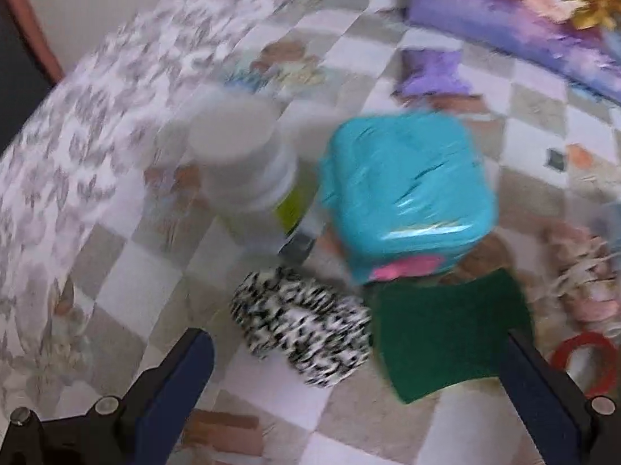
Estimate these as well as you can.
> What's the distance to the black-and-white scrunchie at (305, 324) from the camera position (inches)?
7.4 inches
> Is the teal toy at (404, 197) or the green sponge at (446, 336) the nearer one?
The teal toy
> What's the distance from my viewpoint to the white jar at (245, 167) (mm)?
163 millimeters
